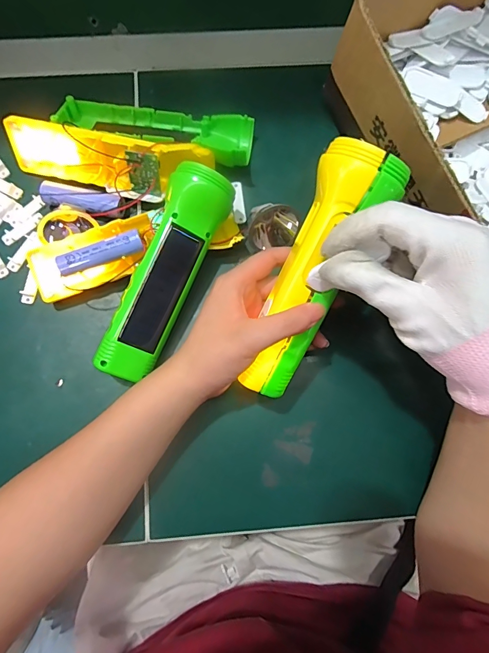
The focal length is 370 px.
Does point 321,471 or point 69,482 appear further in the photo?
point 321,471

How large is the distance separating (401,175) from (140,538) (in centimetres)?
29.9

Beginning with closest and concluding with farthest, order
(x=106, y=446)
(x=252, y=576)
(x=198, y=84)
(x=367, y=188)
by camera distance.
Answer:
(x=367, y=188) → (x=106, y=446) → (x=198, y=84) → (x=252, y=576)

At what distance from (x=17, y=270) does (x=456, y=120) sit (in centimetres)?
38.0

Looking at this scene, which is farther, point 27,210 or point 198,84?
point 198,84

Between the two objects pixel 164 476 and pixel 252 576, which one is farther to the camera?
pixel 252 576

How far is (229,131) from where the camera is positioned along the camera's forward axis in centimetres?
32.5

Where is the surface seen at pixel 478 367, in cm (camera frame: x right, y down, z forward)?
(11.6, 2.0, 18.5)

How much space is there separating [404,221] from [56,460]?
0.245 metres

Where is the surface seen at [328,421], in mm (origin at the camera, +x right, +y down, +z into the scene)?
(66, 75, 295)

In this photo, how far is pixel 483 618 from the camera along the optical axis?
0.226 m

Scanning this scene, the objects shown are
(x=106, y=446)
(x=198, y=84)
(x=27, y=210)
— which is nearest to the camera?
(x=106, y=446)

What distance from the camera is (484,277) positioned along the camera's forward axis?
0.567 ft

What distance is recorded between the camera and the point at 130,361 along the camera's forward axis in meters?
0.269

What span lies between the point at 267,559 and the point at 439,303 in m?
0.328

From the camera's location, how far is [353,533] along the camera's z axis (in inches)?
14.85

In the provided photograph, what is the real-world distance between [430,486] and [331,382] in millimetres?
97

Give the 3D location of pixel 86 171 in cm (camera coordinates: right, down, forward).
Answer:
(-13.4, -13.1, 31.7)

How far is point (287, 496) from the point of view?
0.286m

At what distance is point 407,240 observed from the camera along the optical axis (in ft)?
0.593

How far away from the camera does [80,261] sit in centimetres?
27.9

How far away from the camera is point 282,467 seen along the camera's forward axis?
288mm
